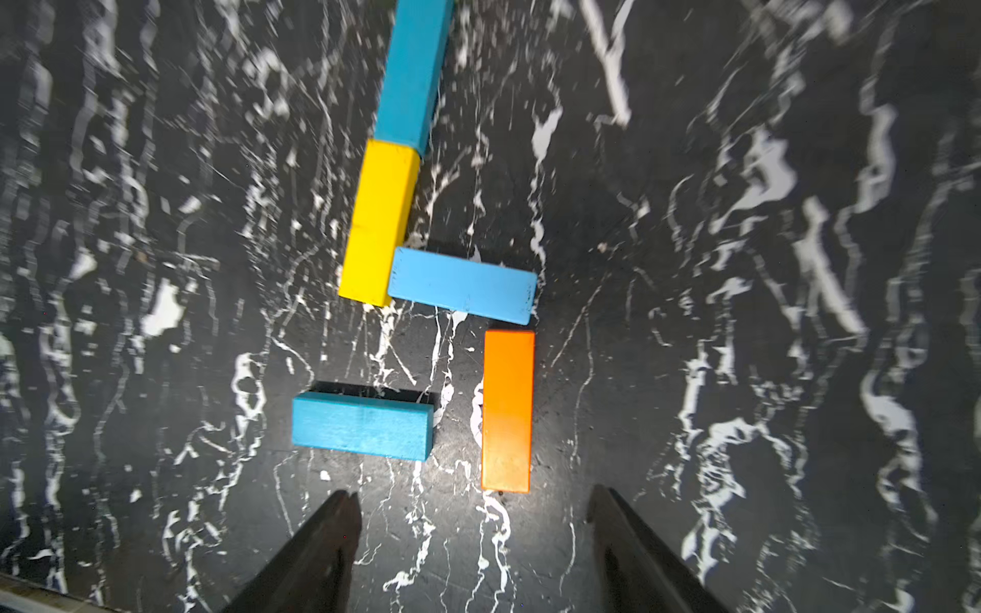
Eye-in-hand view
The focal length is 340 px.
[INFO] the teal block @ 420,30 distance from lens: 19.6 cm.
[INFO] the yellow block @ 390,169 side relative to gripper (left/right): Left.
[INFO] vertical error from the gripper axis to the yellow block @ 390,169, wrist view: Up by 6.6 cm.
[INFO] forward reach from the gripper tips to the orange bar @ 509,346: 10.7 cm.
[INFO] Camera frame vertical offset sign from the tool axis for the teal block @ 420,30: Up.
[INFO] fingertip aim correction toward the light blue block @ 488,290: Right by 0.4 cm, up by 0.8 cm.
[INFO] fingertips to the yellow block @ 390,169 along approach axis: 15.4 cm.
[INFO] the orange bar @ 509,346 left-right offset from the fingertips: Right by 1.6 cm.
